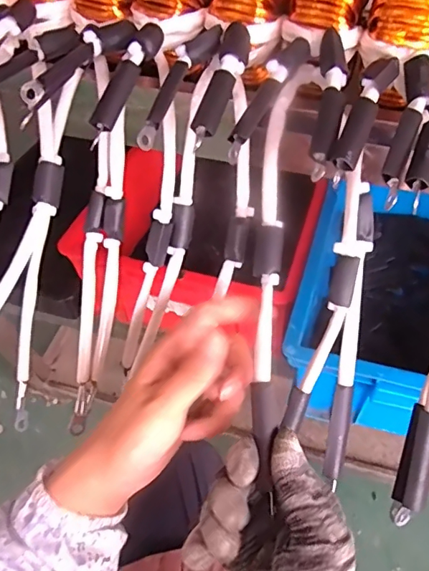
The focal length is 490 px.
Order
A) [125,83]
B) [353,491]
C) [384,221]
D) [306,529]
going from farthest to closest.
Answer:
[353,491] > [384,221] > [125,83] > [306,529]

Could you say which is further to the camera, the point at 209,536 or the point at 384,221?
the point at 384,221

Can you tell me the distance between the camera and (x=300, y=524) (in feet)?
0.803

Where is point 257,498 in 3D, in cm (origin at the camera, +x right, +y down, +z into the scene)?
(2.6, 12.4, 28.2)

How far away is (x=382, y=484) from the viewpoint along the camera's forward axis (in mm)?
1084

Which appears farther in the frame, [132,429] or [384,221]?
[384,221]

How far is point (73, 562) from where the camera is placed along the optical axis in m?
0.285

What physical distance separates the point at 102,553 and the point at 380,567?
0.931 meters

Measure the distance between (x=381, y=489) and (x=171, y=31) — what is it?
105.9 cm

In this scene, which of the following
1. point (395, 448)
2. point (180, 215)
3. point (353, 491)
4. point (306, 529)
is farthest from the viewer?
point (353, 491)

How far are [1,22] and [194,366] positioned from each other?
0.892ft

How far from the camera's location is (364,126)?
0.886 ft

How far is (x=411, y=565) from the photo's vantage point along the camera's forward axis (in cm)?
100.2

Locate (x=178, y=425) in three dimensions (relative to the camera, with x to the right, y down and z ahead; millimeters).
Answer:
(-20, 82, 288)

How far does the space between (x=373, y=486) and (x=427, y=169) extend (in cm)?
102.3

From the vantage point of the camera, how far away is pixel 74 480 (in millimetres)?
293

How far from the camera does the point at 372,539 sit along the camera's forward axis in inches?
40.84

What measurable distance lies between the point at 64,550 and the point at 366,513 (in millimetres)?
959

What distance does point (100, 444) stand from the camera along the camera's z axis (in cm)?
29.1

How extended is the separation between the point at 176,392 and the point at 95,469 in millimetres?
66

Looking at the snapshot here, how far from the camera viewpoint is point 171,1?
33.9cm

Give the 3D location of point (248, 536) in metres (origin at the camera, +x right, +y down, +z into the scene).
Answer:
(0.020, 0.144, 0.278)

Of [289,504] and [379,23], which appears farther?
[379,23]
